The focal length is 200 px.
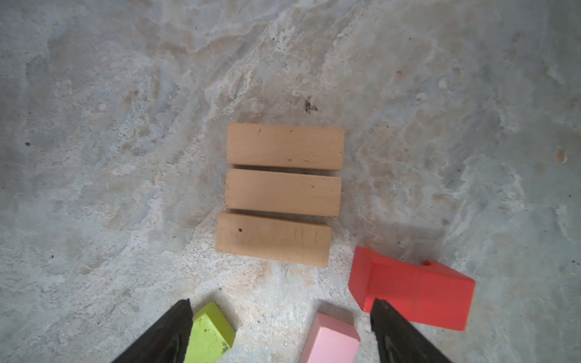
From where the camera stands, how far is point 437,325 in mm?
119

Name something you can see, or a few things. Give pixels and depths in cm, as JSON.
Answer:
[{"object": "red arch", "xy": [415, 292], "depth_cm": 11.8}]

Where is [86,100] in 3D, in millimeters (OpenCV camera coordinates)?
(-140, -64, 147)

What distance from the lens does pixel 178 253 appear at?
0.151m

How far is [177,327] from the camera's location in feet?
0.262

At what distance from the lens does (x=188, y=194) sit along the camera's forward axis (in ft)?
0.488

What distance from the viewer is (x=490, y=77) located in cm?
13.9

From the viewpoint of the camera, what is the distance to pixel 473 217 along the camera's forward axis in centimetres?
14.4

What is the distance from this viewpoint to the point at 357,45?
140 millimetres

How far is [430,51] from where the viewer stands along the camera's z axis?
0.139m

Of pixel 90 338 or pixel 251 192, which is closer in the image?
pixel 251 192

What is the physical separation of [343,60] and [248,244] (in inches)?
5.31

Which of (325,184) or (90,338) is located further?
(90,338)

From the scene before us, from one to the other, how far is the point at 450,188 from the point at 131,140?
0.230m

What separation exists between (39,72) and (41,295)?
0.156 metres

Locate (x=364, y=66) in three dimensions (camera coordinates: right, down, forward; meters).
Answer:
(0.058, -0.082, 0.141)

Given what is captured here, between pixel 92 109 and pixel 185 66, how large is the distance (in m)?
0.074
